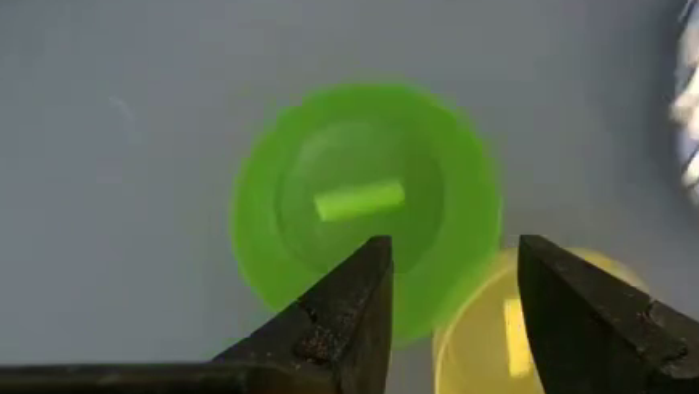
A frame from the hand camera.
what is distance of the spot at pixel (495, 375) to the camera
30.1 centimetres
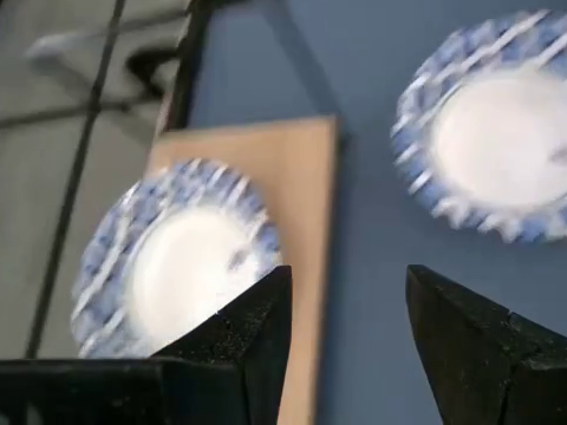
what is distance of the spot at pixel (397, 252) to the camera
33.1 centimetres
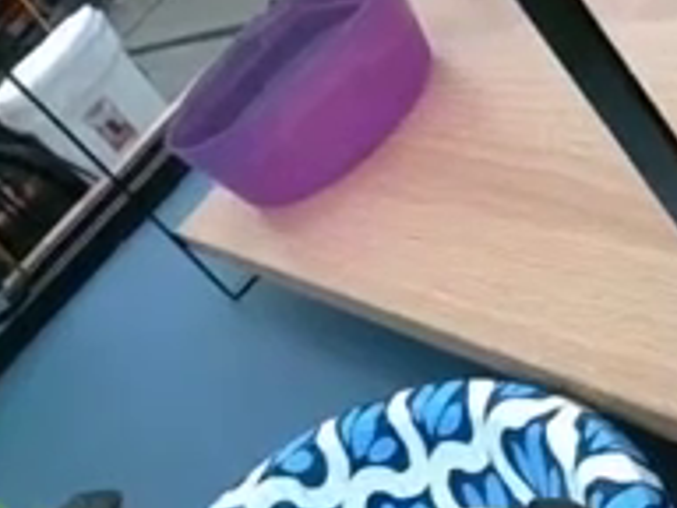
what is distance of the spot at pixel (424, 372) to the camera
42.0 centimetres
